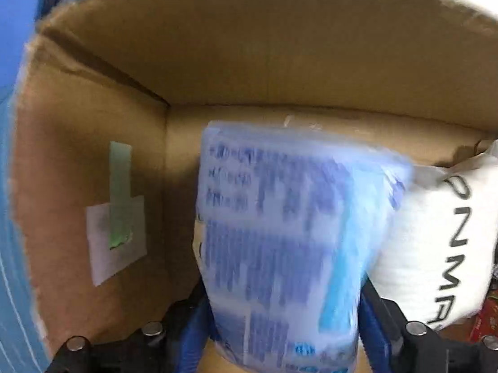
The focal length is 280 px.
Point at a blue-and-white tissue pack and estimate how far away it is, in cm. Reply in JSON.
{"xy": [293, 210], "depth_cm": 7.9}
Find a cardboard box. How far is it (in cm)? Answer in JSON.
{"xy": [363, 58], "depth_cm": 8.0}
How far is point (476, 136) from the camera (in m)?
0.150
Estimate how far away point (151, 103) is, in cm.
12.2
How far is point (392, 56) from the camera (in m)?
0.075
